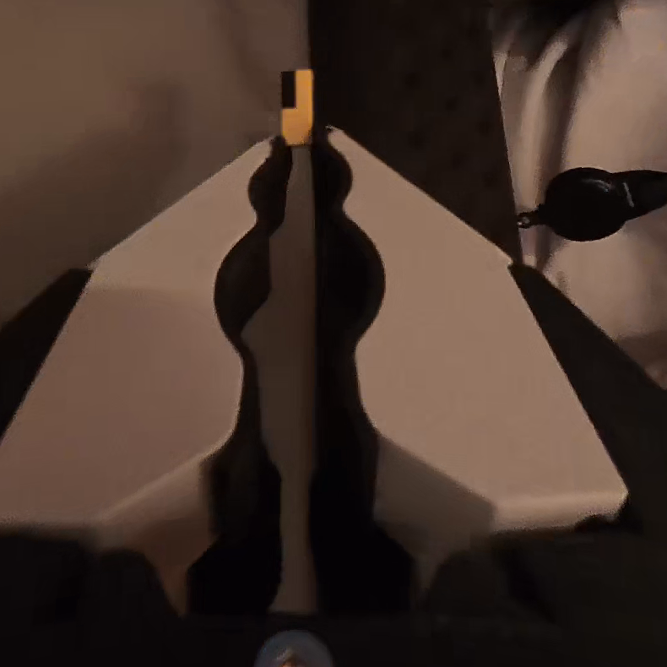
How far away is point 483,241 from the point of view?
10.1 centimetres

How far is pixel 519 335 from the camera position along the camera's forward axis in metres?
0.087

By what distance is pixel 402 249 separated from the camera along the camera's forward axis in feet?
0.325

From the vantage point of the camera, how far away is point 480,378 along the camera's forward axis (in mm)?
82

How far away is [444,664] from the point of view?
2.23 inches

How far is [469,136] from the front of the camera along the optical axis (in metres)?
0.236

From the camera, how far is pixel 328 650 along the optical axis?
0.189 feet

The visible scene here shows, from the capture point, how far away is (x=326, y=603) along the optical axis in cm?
17.5

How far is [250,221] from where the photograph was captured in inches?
4.05
